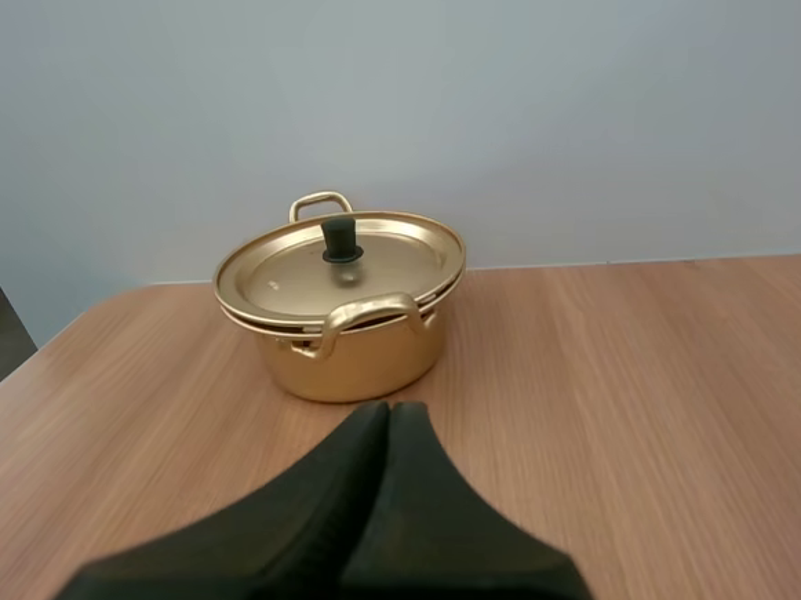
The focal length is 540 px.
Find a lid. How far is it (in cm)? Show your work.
Location: (308, 268)
Endpoints: (215, 279), (455, 234)
Span in the image = √((455 − 215)² + (279 − 234)²) = 244 px
Actual span ≈ 16.5 cm
Distance from the camera = focal length × actual span / span in the image = 540 × 16.5 / 244 = 36.5 cm
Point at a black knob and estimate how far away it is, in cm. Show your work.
Location: (341, 248)
Endpoints: (341, 216), (343, 262)
Span in the image = √((343 − 341)² + (262 − 216)²) = 46 px
Actual span ≈ 3.1 cm
Distance from the camera = focal length × actual span / span in the image = 540 × 3.1 / 46 = 36.4 cm
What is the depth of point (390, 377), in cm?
34.9
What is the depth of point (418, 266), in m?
0.357
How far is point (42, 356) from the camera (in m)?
0.425
